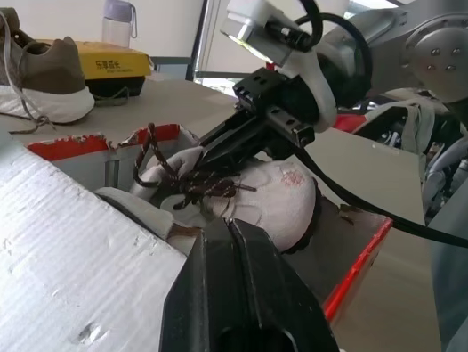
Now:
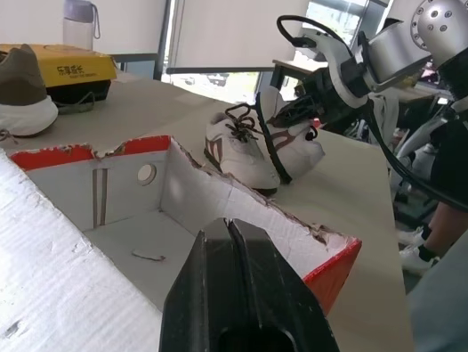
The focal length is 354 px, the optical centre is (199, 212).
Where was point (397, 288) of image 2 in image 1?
[423, 287]
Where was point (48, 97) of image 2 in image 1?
[86, 88]
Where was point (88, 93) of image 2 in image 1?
[123, 88]
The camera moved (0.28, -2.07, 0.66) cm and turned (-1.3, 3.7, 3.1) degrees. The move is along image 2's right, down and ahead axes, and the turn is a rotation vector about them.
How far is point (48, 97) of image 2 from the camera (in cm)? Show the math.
In image 1: (86, 88)
Lens distortion: small
Without the rotation = (86, 88) rotated by (1.3, -3.7, -3.1) degrees = (52, 83)
Disparity in y = 83 - 97 = -14 px
Pixels from centre = 83 - 212 = -129 px
Depth = (focal length * move down - pixels from centre * move ahead) / disparity = (354 * (-2.07) - (-129) * 0.66) / (-14) = (-732.78 - (-85.14)) / (-14) = -647.64 / (-14) = 46.3 cm
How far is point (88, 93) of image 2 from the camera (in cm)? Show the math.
In image 1: (123, 88)
Lens distortion: small
Without the rotation = (123, 88) rotated by (1.3, -3.7, -3.1) degrees = (91, 82)
Disparity in y = 82 - 93 = -11 px
Pixels from centre = 82 - 212 = -130 px
Depth = (focal length * move down - pixels from centre * move ahead) / disparity = (354 * (-2.07) - (-130) * 0.66) / (-11) = (-732.78 - (-85.8)) / (-11) = -646.98 / (-11) = 58.8 cm
